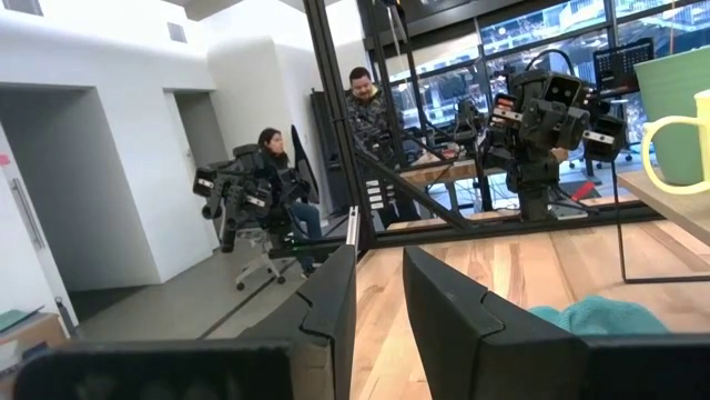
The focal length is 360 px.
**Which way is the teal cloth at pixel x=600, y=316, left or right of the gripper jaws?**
Right

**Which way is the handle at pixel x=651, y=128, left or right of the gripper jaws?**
Right

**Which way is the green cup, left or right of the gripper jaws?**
Right

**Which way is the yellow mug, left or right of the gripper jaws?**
Right

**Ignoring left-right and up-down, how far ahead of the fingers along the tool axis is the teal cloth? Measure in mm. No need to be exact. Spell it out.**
One hundred fifty-nine millimetres

